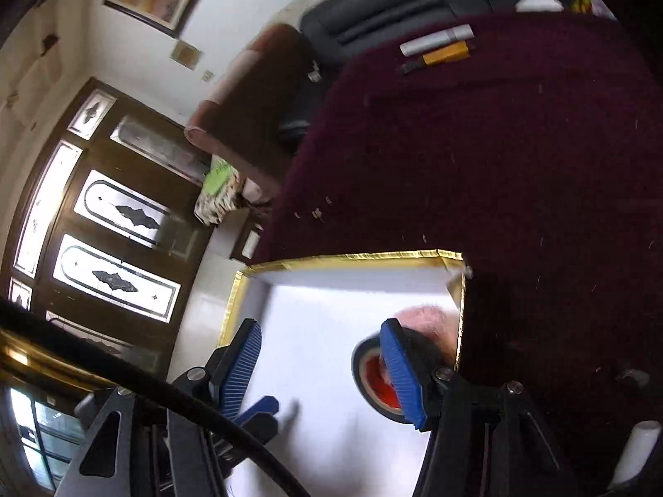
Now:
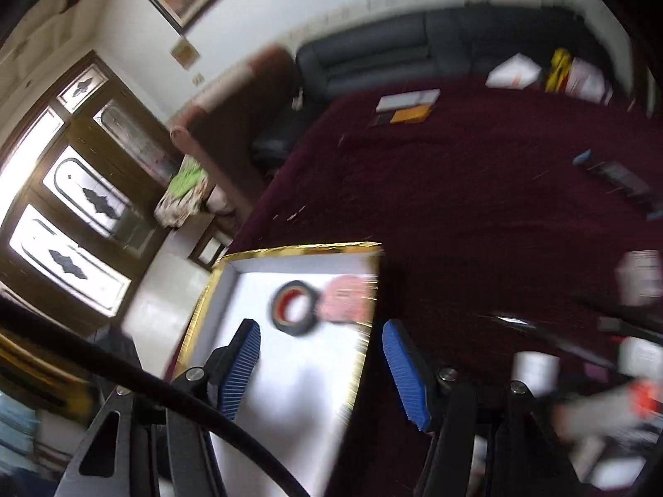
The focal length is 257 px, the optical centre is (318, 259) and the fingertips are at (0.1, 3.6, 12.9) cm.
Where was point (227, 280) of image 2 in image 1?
[256, 293]
